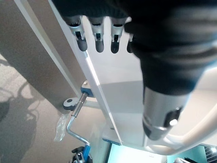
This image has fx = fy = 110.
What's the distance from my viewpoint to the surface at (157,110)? 0.081 m
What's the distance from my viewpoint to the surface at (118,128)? 0.430 m
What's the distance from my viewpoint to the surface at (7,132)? 0.494 m
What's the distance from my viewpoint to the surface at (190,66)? 0.053 m
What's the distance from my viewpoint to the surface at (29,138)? 0.590 m
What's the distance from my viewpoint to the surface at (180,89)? 0.063 m
